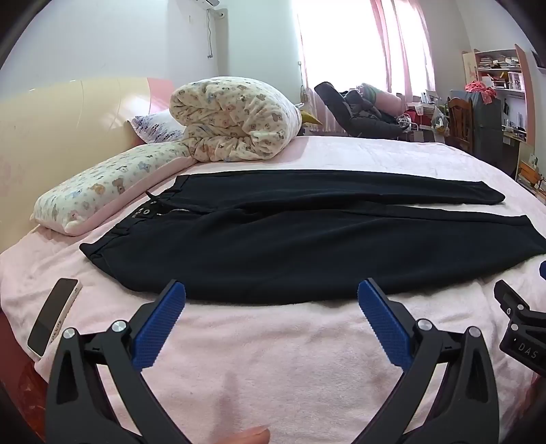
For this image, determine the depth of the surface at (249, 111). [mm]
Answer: roughly 658 mm
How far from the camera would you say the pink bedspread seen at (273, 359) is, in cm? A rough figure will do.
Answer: roughly 13 cm
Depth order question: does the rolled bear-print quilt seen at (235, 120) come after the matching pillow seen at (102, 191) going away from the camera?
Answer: yes
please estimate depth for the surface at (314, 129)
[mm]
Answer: roughly 2109 mm
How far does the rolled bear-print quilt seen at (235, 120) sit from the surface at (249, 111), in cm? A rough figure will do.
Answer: roughly 6 cm
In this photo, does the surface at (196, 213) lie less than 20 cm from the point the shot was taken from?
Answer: no
